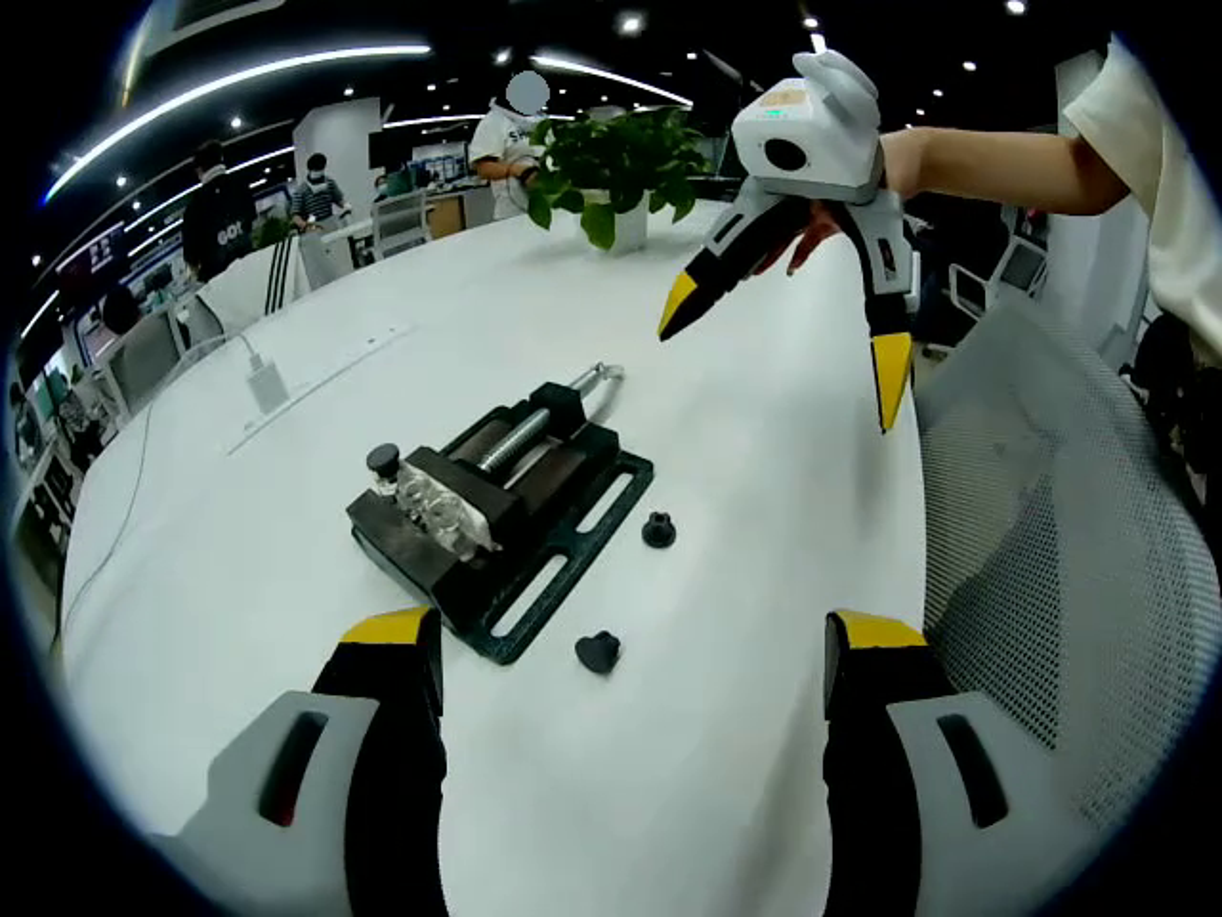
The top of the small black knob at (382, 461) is 6 cm above the table.
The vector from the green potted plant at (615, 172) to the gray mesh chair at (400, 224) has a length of 279 cm.
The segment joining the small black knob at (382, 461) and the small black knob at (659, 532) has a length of 14 cm.
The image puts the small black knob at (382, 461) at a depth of 17 cm.
